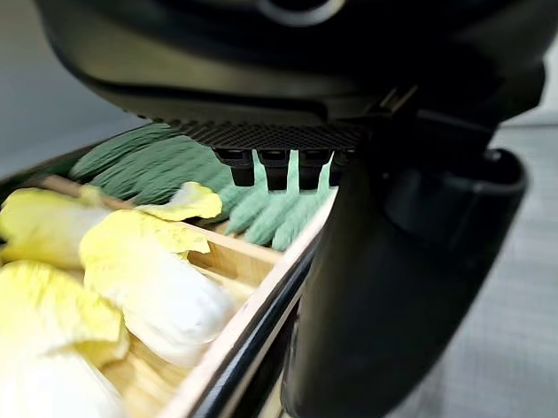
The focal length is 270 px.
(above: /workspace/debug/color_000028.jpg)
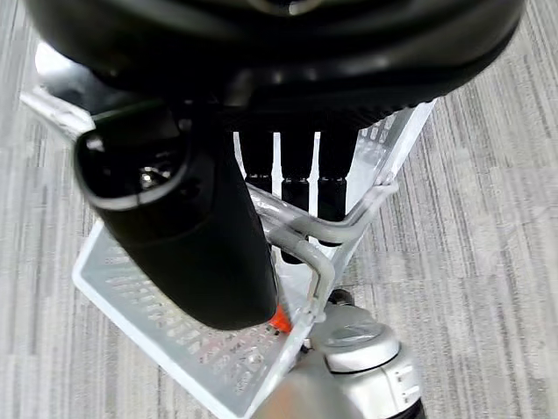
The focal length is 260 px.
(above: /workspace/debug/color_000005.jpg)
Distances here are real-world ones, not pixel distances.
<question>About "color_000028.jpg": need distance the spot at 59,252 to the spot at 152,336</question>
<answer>Around 220 mm, point to point.</answer>
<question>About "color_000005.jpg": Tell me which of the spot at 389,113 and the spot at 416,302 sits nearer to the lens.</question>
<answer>The nearer one is the spot at 389,113.</answer>
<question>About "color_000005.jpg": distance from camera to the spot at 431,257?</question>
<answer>Approximately 600 mm.</answer>
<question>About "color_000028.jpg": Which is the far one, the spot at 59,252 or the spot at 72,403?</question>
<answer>The spot at 59,252 lies farther out.</answer>
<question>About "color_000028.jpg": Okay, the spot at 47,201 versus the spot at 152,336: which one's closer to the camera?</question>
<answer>Going with the spot at 152,336.</answer>
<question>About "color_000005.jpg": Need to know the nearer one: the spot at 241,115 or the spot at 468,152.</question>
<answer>The spot at 241,115 is the nearer one.</answer>
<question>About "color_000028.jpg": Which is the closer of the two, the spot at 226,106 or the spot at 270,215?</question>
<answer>the spot at 226,106</answer>
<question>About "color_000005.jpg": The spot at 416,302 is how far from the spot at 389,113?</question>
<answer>They're about 634 mm apart.</answer>
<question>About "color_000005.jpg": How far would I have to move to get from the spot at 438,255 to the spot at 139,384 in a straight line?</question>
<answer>It's about 779 mm.</answer>
